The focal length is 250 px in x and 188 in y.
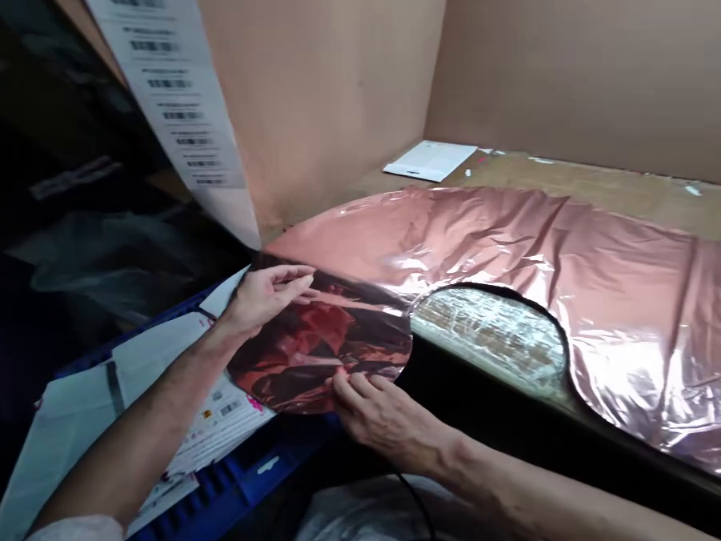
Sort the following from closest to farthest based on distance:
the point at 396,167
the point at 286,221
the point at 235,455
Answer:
the point at 235,455, the point at 286,221, the point at 396,167

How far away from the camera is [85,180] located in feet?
4.258

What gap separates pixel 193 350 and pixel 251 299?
8.0 cm

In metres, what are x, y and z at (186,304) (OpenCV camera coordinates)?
(-0.358, 0.091, 0.474)

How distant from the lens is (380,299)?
358mm

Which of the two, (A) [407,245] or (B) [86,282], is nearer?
(A) [407,245]

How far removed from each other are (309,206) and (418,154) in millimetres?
322

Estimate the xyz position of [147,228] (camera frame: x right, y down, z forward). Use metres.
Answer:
(-0.667, -0.177, 0.720)

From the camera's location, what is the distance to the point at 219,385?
0.307 meters

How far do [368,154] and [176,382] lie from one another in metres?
0.628

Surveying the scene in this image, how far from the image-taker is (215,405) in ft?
0.943

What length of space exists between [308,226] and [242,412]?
1.301 ft

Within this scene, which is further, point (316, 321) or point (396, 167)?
point (396, 167)

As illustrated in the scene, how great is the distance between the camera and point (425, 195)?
52.1 cm

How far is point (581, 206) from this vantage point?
1.532 ft

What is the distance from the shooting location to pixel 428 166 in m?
0.595

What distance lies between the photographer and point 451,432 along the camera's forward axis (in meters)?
0.227

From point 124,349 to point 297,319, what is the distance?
0.276 meters

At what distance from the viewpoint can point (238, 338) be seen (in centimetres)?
23.3

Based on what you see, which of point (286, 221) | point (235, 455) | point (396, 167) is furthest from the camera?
point (396, 167)

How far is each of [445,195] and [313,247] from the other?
0.291 metres

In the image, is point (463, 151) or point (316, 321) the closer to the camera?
point (316, 321)

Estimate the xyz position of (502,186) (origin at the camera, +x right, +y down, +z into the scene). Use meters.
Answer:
(0.267, -0.214, 0.533)
